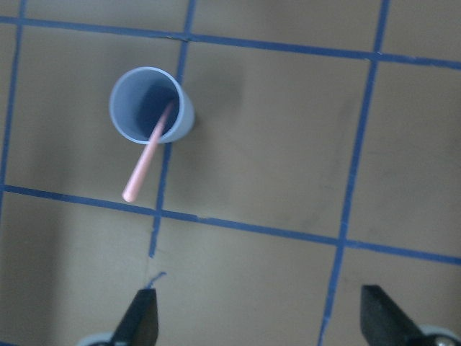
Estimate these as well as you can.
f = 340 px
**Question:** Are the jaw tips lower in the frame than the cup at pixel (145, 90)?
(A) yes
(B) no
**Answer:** (A) yes

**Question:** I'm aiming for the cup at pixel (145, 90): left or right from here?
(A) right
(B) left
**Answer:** (B) left

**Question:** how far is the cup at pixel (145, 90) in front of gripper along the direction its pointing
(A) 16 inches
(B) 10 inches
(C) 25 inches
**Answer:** (B) 10 inches

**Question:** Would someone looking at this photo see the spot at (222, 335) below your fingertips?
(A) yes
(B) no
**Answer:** (A) yes

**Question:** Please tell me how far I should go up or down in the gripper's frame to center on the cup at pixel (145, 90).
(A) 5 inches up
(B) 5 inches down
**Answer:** (A) 5 inches up

